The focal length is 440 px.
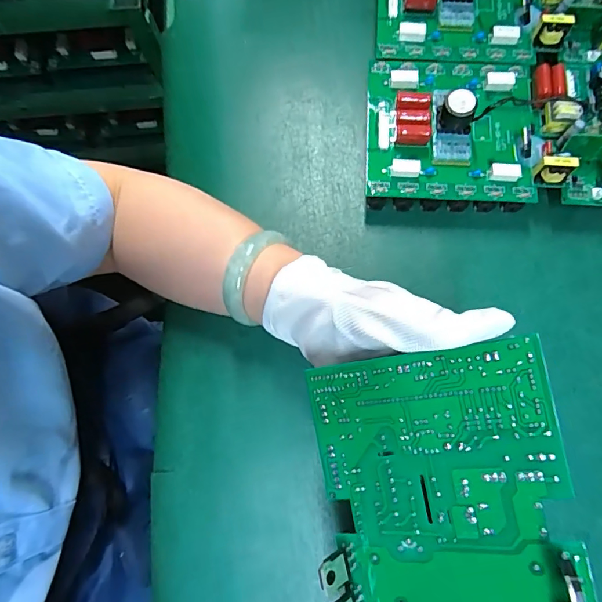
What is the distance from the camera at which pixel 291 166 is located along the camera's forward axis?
383mm

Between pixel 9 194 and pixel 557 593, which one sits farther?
pixel 9 194

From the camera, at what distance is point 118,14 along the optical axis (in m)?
0.44

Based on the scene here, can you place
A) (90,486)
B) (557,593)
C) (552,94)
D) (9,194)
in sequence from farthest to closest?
(90,486) → (552,94) → (9,194) → (557,593)

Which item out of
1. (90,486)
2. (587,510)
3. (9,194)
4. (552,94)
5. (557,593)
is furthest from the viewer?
(90,486)

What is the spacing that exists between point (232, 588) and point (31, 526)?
5.63 inches

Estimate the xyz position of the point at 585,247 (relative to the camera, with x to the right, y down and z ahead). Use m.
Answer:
(0.239, -0.045, 0.351)

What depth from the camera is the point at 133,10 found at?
43.7 cm

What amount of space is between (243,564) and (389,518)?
5.59 inches

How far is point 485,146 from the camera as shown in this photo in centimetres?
34.9

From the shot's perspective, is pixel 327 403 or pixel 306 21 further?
pixel 306 21

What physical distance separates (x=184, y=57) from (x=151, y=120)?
253mm

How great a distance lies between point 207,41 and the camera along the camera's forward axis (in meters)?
0.42

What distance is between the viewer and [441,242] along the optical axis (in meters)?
0.37

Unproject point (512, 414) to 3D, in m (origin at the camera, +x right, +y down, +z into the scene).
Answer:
(0.100, 0.054, 0.197)

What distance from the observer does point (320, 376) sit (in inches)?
9.81

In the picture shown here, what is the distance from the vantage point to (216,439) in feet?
1.10

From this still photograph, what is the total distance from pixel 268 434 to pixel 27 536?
0.17 m

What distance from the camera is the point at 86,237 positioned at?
309mm

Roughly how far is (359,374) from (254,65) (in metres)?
0.33

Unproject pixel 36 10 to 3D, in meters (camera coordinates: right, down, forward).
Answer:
(-0.252, -0.278, 0.444)

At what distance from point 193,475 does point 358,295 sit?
19.6 cm

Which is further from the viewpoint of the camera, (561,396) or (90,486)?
(90,486)
